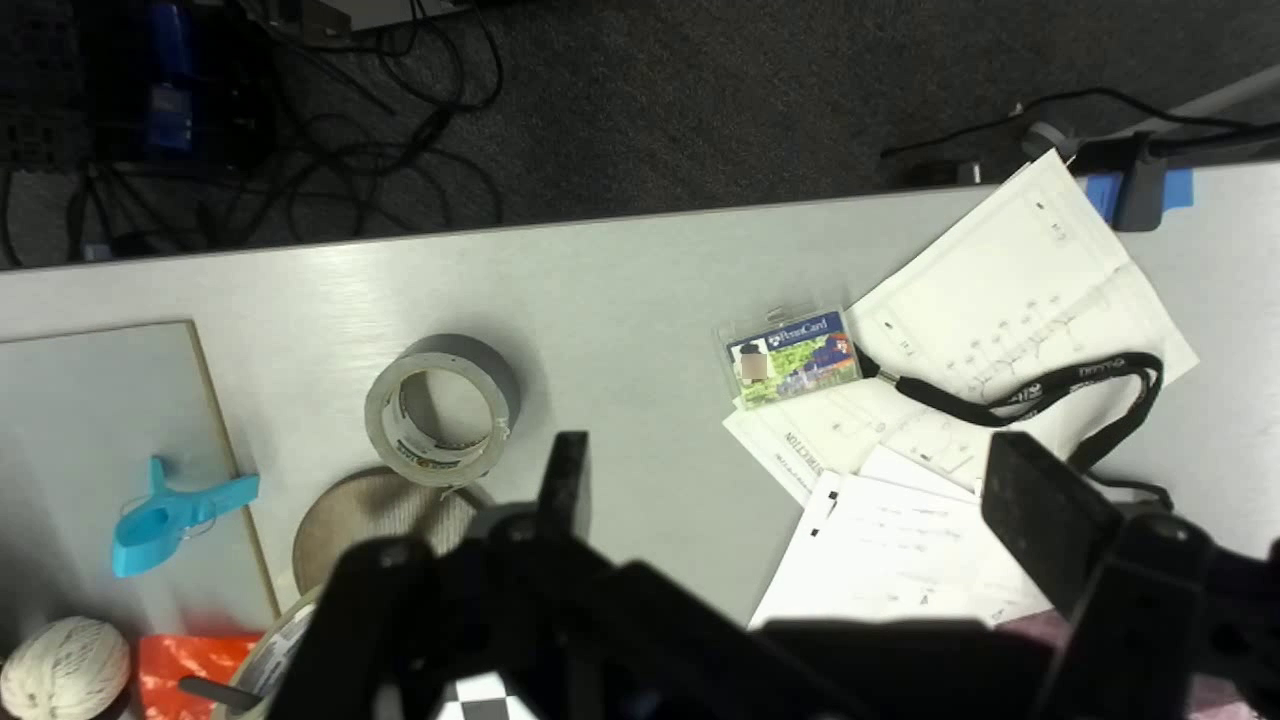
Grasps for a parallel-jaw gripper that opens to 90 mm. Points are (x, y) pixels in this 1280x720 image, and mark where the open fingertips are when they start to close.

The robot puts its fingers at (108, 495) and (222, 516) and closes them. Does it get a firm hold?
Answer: No

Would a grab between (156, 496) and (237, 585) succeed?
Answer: No

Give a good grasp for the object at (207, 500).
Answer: [[108, 526], [184, 550]]

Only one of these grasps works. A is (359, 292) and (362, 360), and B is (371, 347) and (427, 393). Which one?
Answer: B

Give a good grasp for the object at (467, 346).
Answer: [[447, 425], [506, 479]]

